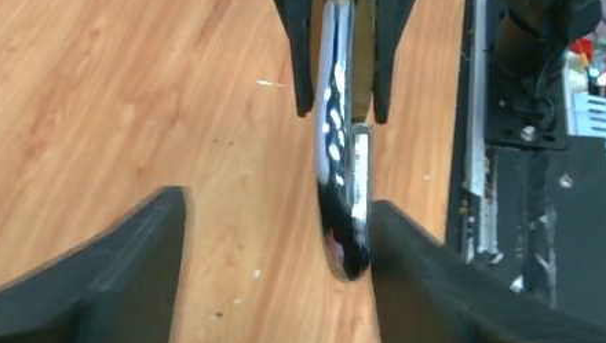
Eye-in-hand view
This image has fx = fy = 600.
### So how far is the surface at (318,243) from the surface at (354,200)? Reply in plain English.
I'd say 13.6 inches.

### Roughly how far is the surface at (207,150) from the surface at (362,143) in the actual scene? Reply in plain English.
About 15.4 inches.

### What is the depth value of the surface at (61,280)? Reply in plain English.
About 3.4 inches.

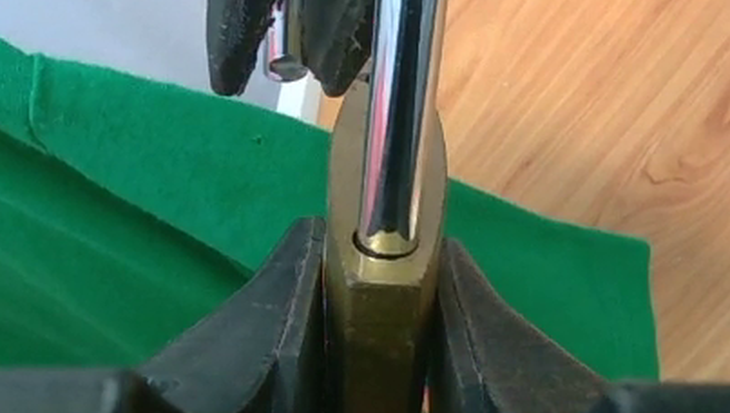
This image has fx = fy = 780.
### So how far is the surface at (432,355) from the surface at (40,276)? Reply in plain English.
I'd say 5.5 inches.

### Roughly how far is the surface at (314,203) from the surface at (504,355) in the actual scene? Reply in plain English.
About 3.5 inches.

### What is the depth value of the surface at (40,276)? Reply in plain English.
About 8.2 inches.

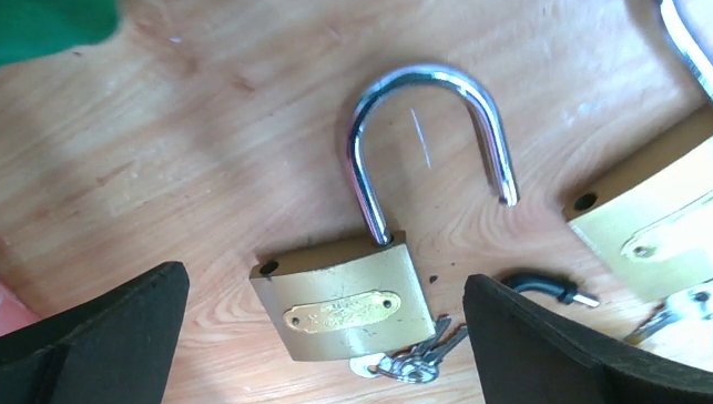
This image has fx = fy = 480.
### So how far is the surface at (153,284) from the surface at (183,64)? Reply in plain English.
I'd say 3.3 inches.

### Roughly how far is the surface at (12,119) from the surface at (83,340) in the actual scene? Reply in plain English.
About 5.5 inches.

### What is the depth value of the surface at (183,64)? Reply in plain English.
About 6.5 inches.

